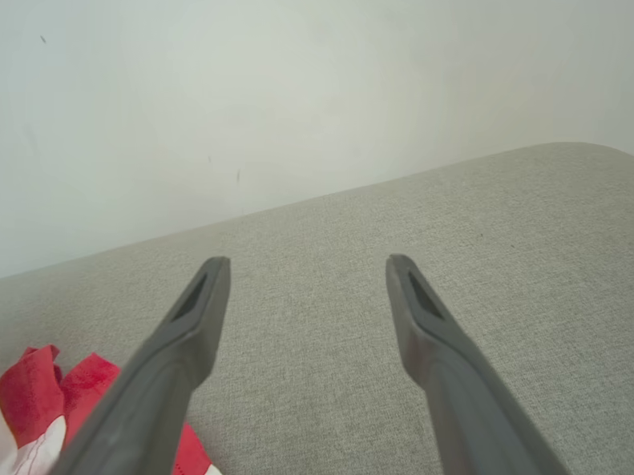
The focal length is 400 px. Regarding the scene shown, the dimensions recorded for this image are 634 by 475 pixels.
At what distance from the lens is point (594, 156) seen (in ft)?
1.345

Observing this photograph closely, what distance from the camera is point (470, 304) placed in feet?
0.806

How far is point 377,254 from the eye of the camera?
311 mm

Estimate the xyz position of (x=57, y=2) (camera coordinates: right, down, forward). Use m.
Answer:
(-0.324, -0.294, 0.472)

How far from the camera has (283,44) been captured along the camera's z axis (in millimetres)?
514

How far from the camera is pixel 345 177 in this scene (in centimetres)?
60.8

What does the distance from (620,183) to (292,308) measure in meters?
0.313

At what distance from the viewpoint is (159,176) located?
588 millimetres

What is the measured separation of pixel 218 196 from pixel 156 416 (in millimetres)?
564

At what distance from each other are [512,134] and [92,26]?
1.990 feet

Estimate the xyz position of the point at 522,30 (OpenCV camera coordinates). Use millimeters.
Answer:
(285, -287, 522)

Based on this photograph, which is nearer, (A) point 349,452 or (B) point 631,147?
(A) point 349,452

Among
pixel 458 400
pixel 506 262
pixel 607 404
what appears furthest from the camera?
pixel 506 262

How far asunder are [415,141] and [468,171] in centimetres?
17.8

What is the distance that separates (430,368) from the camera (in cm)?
8.0

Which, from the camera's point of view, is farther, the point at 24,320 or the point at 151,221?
the point at 151,221

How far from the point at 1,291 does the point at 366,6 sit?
1.789ft

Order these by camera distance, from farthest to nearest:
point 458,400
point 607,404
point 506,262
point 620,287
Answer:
point 506,262
point 620,287
point 607,404
point 458,400

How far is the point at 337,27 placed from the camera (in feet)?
1.668

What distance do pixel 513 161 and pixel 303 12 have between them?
32.1cm

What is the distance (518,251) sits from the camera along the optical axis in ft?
0.920

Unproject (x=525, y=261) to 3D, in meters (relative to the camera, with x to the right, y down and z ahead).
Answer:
(0.145, 0.016, 0.270)

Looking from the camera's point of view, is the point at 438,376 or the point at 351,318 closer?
the point at 438,376
